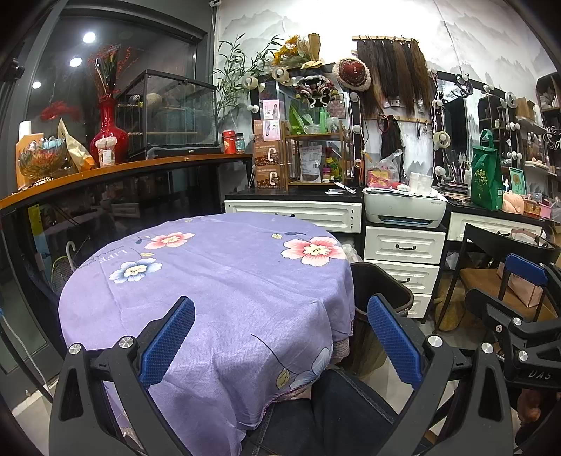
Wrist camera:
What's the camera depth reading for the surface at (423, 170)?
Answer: 112.6 cm
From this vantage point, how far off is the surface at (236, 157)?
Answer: 133.7 cm
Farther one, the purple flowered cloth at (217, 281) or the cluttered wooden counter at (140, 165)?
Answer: the cluttered wooden counter
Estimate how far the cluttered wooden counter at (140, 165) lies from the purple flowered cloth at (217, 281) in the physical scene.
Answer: 67.5 cm
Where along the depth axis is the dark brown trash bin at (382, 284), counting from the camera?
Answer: 68.8 cm
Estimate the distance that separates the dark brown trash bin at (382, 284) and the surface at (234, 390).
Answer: 63.6 cm
